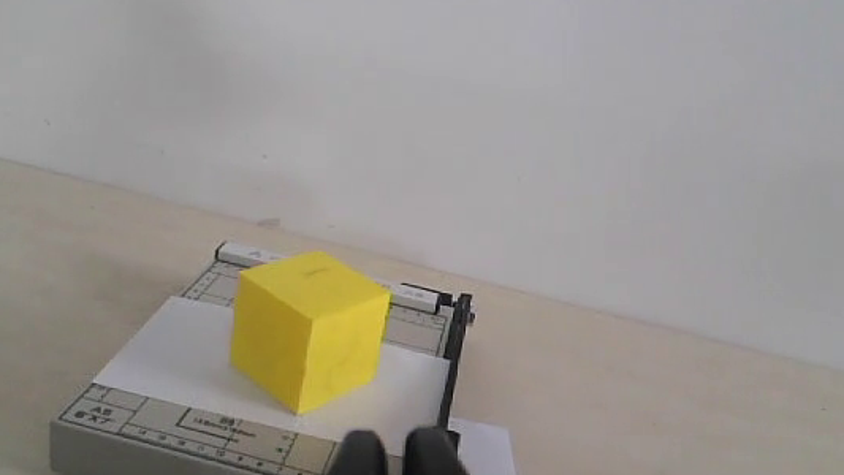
Can you see the cube? Return JSON. -> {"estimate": true}
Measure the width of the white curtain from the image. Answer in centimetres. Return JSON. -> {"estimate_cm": null}
